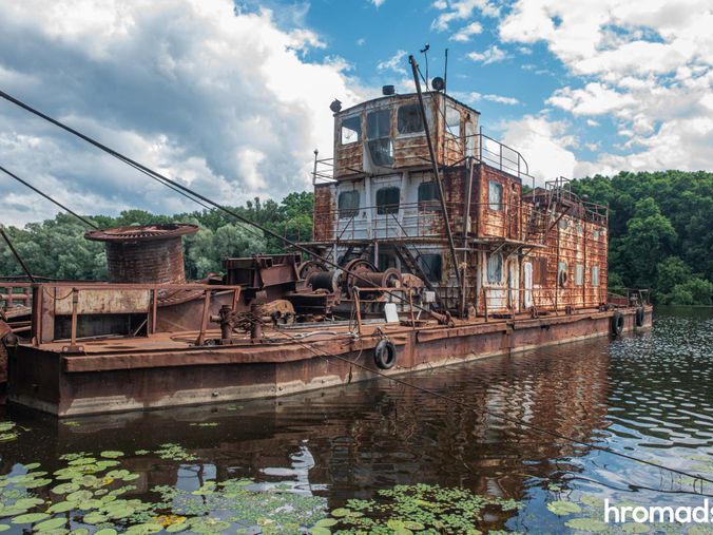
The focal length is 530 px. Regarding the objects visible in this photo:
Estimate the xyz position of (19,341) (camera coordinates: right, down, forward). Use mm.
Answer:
(-6348, 1391, 10099)

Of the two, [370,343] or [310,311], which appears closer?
[370,343]

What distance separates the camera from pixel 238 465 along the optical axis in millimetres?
7100

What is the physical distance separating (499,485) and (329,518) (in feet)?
7.60

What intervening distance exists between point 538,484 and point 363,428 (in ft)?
10.2

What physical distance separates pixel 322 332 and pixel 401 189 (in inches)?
314

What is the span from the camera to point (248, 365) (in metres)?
10.0

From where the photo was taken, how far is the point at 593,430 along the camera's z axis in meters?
9.35

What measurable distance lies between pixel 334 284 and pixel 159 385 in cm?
673

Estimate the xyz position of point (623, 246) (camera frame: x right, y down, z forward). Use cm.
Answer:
(3167, -250, 6200)

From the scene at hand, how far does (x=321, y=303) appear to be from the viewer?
1480 cm

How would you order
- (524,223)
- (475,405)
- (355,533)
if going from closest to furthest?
1. (355,533)
2. (475,405)
3. (524,223)

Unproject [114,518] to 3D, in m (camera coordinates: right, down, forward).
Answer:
(-2.47, 2.57, 5.46)

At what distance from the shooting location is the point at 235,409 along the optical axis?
31.1 feet

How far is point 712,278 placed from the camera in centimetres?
5728

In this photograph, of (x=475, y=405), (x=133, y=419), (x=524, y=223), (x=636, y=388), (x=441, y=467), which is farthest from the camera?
(x=524, y=223)

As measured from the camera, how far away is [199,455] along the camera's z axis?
24.3ft

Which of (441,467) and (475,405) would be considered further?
(475,405)

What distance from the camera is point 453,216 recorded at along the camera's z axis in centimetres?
1728

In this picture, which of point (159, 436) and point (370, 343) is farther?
point (370, 343)

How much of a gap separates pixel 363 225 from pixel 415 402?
31.1 feet

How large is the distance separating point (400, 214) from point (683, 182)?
62.2 meters

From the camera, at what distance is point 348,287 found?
15.6 metres
